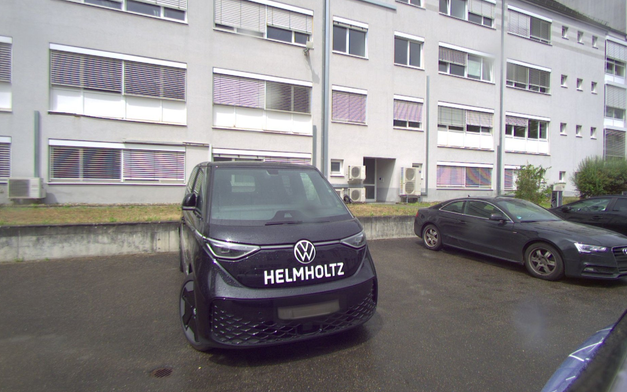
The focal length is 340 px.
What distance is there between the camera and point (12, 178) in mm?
10277

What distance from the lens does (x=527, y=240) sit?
6201mm

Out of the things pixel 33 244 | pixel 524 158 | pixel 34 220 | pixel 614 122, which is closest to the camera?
pixel 33 244

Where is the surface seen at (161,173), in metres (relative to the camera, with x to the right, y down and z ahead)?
(-5.73, -0.83, 12.59)

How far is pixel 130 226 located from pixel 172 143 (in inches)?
235

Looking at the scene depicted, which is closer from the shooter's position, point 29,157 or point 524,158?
point 29,157

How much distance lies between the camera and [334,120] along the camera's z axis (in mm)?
15218

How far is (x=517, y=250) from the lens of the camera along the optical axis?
6.36 metres

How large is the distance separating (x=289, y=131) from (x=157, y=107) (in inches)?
208

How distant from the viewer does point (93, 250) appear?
275 inches

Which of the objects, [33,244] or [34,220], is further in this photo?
[34,220]

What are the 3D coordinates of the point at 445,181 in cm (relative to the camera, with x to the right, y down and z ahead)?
(708, -75, 1805)

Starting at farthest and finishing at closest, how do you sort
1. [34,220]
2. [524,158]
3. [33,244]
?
[524,158]
[34,220]
[33,244]

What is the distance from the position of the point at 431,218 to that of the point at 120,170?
1065 cm

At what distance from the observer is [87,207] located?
421 inches

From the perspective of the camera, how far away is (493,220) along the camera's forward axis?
6.92m

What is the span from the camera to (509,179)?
1999 centimetres

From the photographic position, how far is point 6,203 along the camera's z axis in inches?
419

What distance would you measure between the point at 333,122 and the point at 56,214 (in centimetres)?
1065

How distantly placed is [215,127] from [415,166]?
31.2ft

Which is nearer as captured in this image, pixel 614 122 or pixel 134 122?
pixel 134 122

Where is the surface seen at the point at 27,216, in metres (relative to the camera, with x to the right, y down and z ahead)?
(-6.71, 0.46, 7.82)

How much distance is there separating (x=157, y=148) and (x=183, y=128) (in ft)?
3.93
